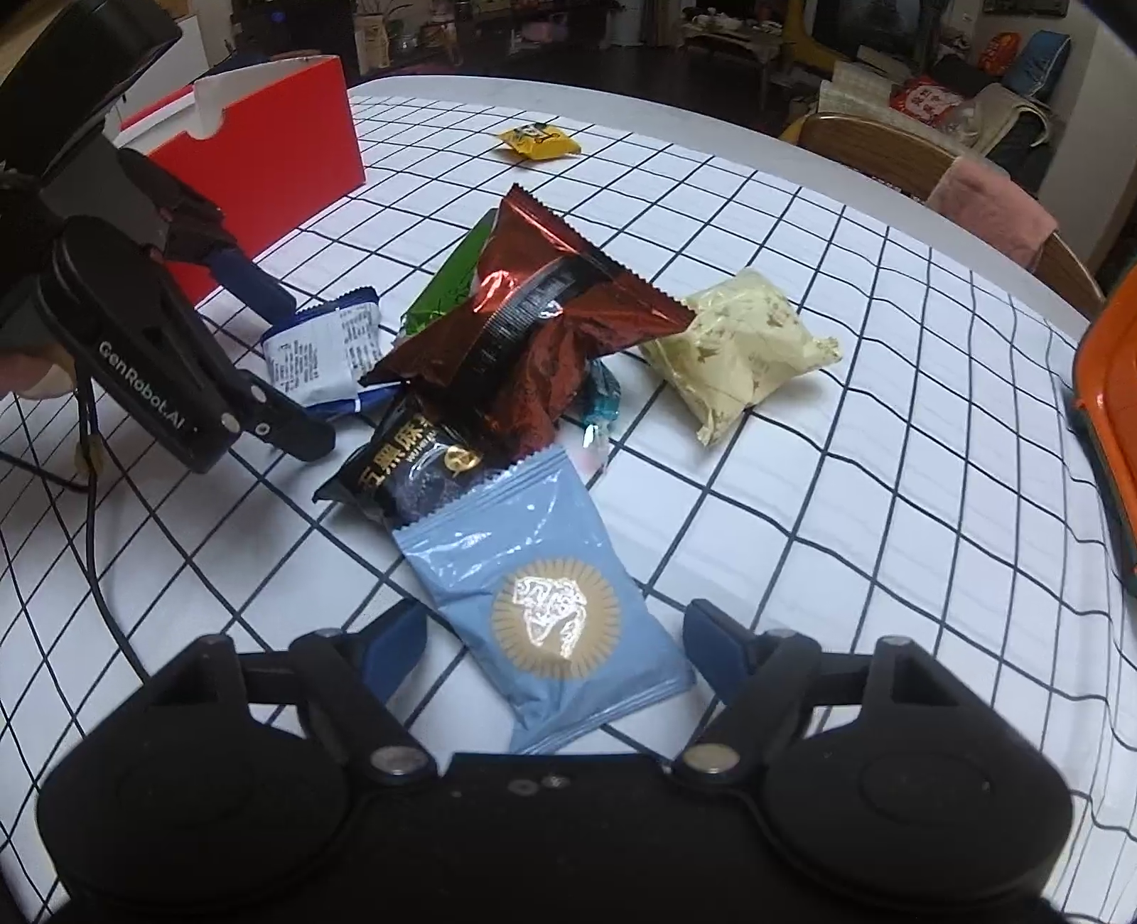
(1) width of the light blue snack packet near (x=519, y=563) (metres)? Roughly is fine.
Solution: Around 0.05 metres.
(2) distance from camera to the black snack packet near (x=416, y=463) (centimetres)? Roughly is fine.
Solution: Around 16 centimetres.
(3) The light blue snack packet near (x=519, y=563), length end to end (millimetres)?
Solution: Around 80 millimetres.
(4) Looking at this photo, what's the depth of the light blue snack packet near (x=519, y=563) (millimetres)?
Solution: Around 151 millimetres.
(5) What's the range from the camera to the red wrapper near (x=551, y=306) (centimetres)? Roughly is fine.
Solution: Around 16 centimetres.
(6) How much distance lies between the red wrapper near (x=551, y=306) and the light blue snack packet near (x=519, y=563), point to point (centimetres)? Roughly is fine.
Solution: Around 8 centimetres.
